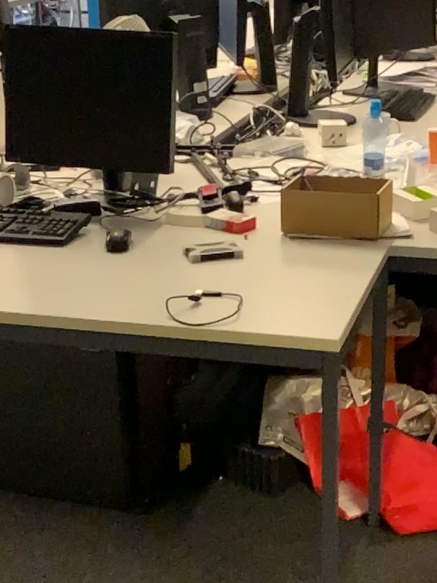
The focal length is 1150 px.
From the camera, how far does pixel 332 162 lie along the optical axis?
334 cm

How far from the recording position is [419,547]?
8.97 ft

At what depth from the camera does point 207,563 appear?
2705 millimetres

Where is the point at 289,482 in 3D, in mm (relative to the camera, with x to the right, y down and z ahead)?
(186, 502, 3022)

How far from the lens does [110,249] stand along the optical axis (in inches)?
102

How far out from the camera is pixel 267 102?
161 inches

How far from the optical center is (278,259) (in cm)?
252

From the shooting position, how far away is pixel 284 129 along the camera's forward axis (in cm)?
378

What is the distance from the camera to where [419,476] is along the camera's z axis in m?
2.92

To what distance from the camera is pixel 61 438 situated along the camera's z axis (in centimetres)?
295
